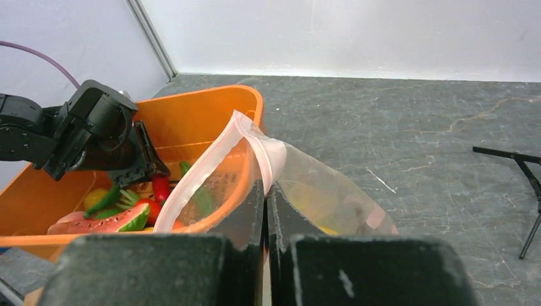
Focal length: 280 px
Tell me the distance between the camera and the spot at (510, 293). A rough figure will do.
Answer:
Depth: 0.31 m.
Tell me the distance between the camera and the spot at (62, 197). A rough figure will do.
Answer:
Depth: 0.46 m.
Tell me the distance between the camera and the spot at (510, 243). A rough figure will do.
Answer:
Depth: 0.34 m.
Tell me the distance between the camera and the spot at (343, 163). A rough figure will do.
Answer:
Depth: 0.50 m.
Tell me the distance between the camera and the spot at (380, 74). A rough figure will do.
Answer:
Depth: 0.67 m.
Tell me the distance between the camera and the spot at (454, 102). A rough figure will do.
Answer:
Depth: 0.55 m.
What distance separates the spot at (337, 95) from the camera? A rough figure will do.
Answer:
It's about 0.66 m away.
